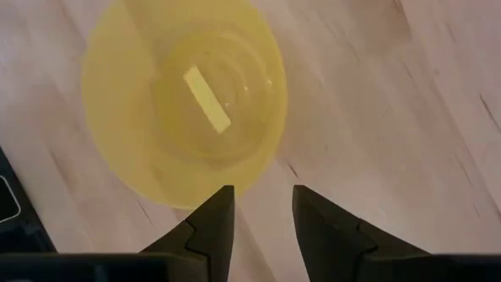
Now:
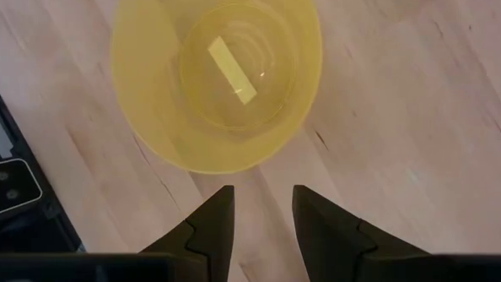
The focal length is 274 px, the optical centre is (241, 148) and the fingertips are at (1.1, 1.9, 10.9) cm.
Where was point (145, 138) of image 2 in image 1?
[117, 169]
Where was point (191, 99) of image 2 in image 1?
[167, 124]
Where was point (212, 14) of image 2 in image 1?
[187, 43]
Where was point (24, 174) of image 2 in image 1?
[1, 191]
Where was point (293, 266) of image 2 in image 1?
out of view
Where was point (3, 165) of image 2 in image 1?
out of view
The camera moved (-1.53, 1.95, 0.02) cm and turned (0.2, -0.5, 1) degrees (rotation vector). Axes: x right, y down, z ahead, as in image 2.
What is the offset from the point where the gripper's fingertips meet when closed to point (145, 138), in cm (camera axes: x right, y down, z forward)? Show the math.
In image 1: (117, 169)
Lens distortion: small
With the camera's turn undone = (117, 169) rotated by (-0.2, 0.5, -1) degrees = (120, 172)
Parallax in y = 172 − 138 = 34 px
Pixels from centre = 172 − 148 = 24 px
Depth = (focal length × move down − pixels from centre × move ahead) ÷ parallax = (274 × 1.95 − 24 × 0.02) ÷ 34 = (534.3 − 0.48) ÷ 34 = 533.82 ÷ 34 = 15.7 cm
Right of the camera = (x − centre x) × depth ÷ focal length = (145 − 241) × 15.7 ÷ 274 = -5.5 cm
Down from the camera = (y − centre y) × depth ÷ focal length = (138 − 148) × 15.7 ÷ 274 = -0.6 cm
From the fingertips = (right, down, depth) − fingertips = (-5.5, -0.6, 15.7) − (1.1, 1.9, 10.9) = (-6.6, -2.5, 4.8) cm
Between the fingers? no
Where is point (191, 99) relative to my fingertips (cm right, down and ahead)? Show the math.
In image 1: (167, 124)
Lens distortion: small
With the camera's turn undone = (167, 124) rotated by (-0.2, 0.5, -1) degrees = (169, 126)
Parallax in y = 126 − 99 = 27 px
Pixels from centre = 126 − 148 = -22 px
Depth = (focal length × move down − pixels from centre × move ahead) ÷ parallax = (274 × 1.95 − (-22) × 0.02) ÷ 27 = (534.3 − (-0.44)) ÷ 27 = 534.74 ÷ 27 = 19.8 cm
Right of the camera = (x − centre x) × depth ÷ focal length = (191 − 241) × 19.8 ÷ 274 = -3.6 cm
Down from the camera = (y − centre y) × depth ÷ focal length = (99 − 148) × 19.8 ÷ 274 = -3.5 cm
From the fingertips = (right, down, depth) − fingertips = (-3.6, -3.5, 19.8) − (1.1, 1.9, 10.9) = (-4.7, -5.4, 8.9) cm
Between the fingers? no
